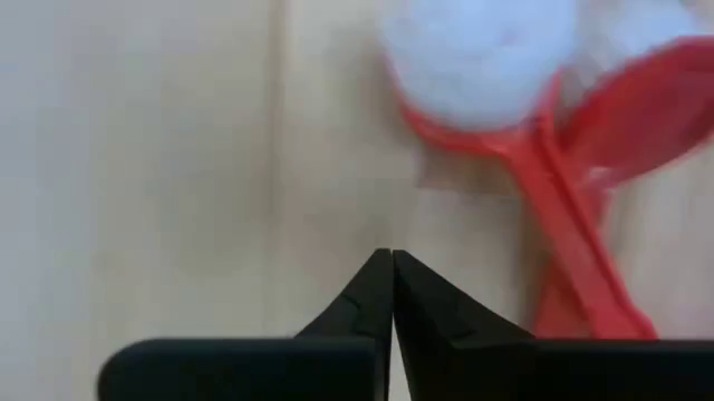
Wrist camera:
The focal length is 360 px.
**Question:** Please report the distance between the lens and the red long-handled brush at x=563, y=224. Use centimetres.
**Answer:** Approx. 11.4 centimetres

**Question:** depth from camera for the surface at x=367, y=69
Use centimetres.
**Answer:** Approx. 10.8 centimetres

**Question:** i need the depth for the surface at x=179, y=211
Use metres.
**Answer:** Approx. 0.114 metres

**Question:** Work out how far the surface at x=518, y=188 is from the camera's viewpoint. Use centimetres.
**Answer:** Approx. 12.2 centimetres

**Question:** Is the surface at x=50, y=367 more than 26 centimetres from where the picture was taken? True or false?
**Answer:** False

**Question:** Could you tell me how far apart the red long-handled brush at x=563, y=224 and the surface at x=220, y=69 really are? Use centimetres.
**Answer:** Approx. 11.5 centimetres

